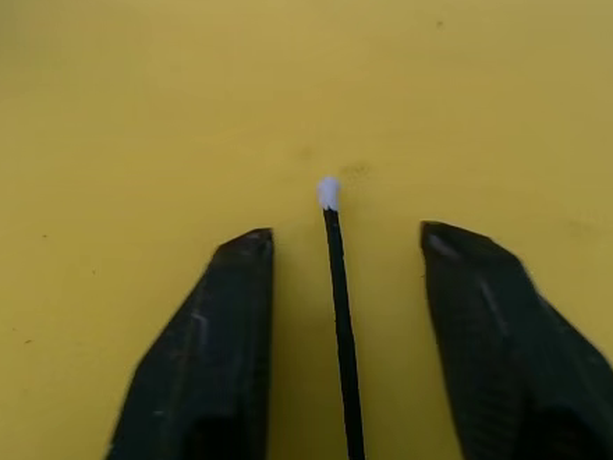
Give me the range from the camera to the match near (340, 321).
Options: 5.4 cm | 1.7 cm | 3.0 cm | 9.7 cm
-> 9.7 cm
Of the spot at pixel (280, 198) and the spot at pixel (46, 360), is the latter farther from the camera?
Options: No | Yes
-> No
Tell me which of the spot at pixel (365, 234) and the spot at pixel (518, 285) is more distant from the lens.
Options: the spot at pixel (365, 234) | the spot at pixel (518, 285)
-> the spot at pixel (365, 234)
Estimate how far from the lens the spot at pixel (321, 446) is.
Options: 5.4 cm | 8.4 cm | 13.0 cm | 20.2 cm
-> 8.4 cm
